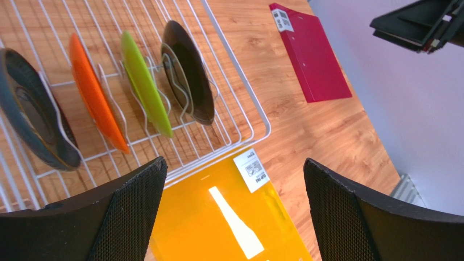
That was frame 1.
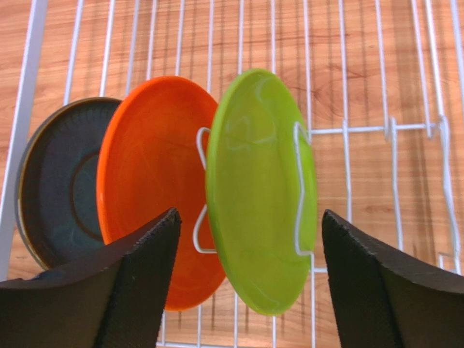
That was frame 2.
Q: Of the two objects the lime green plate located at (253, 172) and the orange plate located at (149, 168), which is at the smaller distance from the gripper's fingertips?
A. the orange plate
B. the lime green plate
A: B. the lime green plate
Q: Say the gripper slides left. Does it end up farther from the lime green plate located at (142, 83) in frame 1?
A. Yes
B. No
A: B. No
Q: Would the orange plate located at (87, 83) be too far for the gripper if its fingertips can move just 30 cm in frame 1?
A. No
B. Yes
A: A. No
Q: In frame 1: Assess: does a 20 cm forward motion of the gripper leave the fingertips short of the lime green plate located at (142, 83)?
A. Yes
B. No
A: B. No
